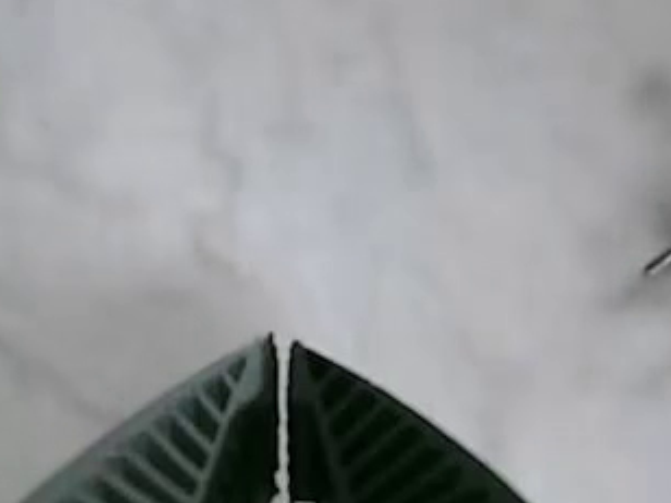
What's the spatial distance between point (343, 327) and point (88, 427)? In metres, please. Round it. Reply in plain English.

0.04 m or so.

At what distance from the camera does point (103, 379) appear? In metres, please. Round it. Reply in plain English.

About 0.15 m.

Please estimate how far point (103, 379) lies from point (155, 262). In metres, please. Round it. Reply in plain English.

That's roughly 0.02 m.

